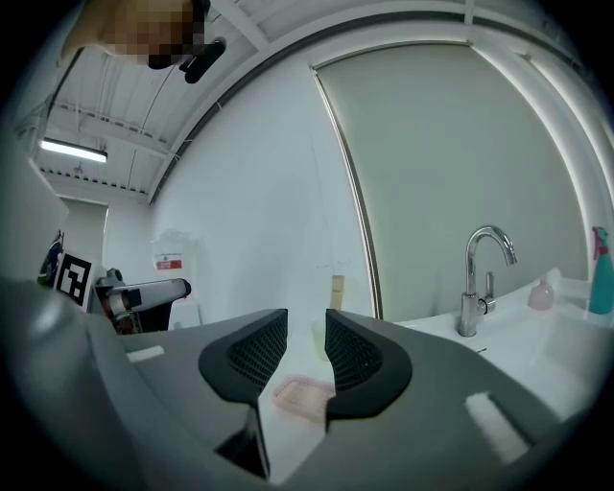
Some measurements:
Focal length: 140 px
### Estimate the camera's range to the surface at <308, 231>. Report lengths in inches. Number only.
19.6

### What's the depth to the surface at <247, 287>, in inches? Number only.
24.1

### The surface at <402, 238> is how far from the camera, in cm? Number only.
48.8

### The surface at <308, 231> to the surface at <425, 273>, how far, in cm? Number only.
45.7

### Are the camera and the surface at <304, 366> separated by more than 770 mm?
Nope

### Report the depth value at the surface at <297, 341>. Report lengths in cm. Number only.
41.4

